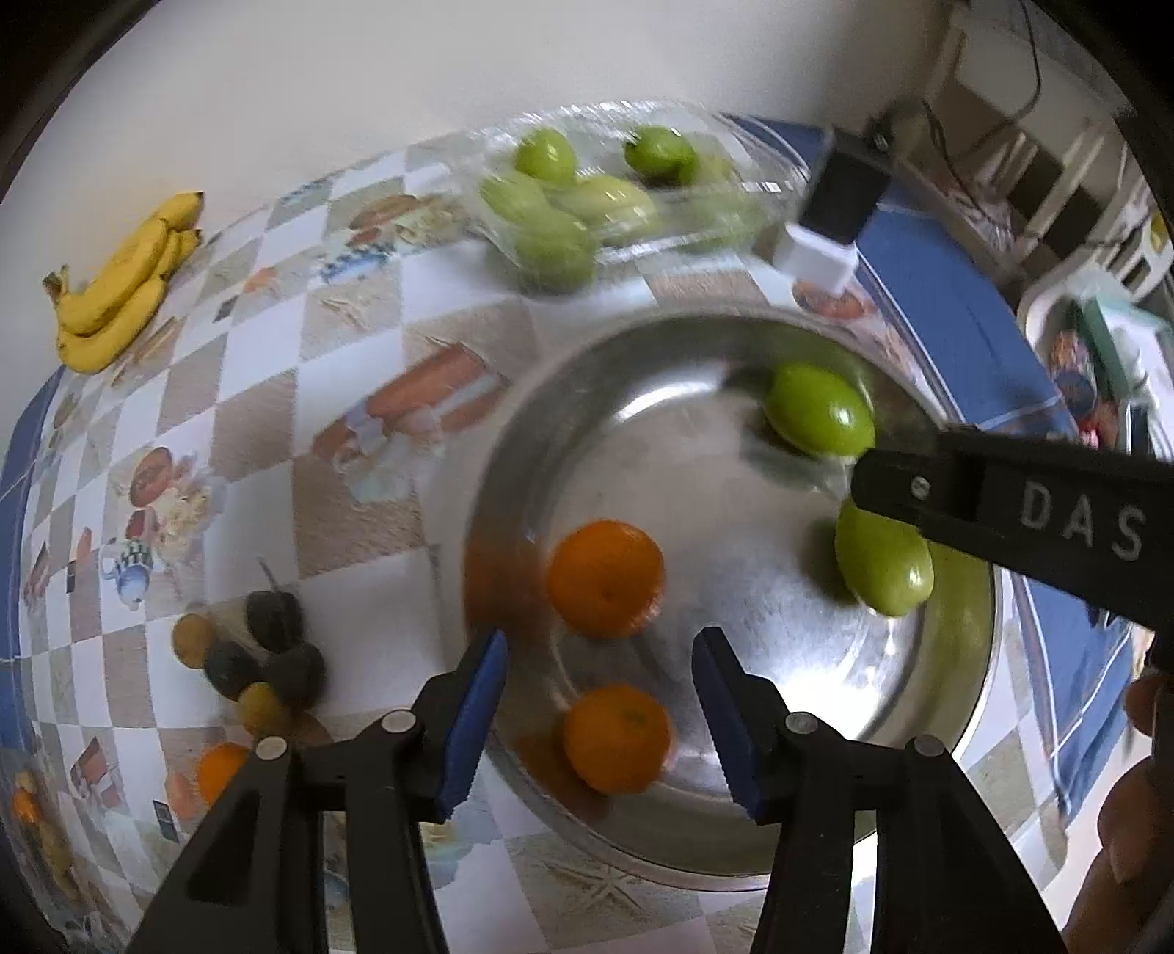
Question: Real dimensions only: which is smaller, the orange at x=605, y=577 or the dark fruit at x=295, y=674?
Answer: dark fruit

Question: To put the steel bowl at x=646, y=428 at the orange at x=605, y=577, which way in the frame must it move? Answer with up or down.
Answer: down

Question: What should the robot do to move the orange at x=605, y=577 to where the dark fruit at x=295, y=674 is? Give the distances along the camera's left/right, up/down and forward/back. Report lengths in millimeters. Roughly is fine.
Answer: left by 120, down by 42 and back by 3

